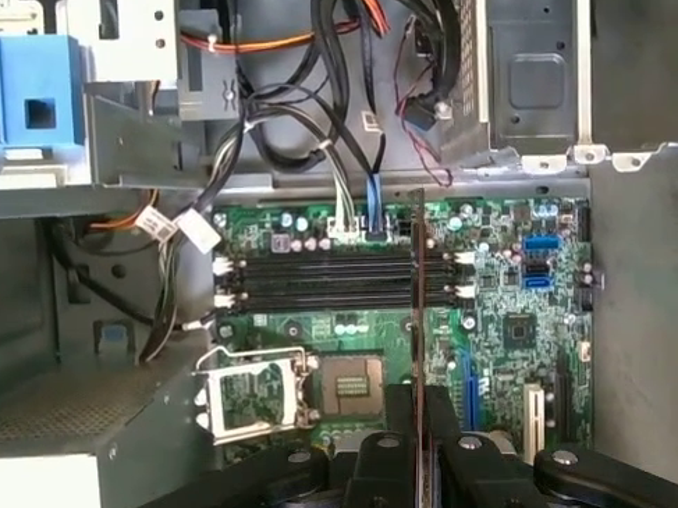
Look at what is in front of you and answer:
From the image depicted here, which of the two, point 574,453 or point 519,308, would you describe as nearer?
point 574,453

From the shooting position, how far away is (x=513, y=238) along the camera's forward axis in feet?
1.14

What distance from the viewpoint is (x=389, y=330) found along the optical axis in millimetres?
359

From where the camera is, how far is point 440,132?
33.1 centimetres

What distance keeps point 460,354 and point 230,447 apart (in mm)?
163

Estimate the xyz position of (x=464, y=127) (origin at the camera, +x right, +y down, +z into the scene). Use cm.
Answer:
(6.1, -6.1, 26.1)

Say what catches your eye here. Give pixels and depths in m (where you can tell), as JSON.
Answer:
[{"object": "CPU socket", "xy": [351, 383], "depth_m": 0.363}, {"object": "ram", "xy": [419, 312]}]

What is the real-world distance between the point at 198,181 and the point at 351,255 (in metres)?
0.10

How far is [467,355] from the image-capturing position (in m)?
0.36

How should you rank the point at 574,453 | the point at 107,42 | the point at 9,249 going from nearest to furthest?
the point at 574,453 < the point at 107,42 < the point at 9,249

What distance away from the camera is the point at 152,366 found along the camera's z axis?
34.3 cm

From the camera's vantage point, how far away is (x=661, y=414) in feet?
0.90

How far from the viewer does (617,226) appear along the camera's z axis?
313mm

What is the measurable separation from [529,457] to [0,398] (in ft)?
1.01

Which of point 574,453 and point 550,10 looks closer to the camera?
point 574,453

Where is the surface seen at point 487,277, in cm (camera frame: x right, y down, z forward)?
(9.6, 1.5, 35.0)

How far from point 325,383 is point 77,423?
0.15m

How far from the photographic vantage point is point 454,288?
34.0 cm
